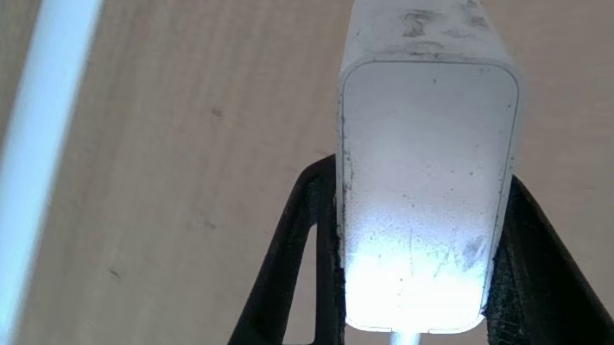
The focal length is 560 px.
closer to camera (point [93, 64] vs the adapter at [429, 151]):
the adapter at [429, 151]
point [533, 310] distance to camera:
8 centimeters
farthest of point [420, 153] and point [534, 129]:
point [534, 129]
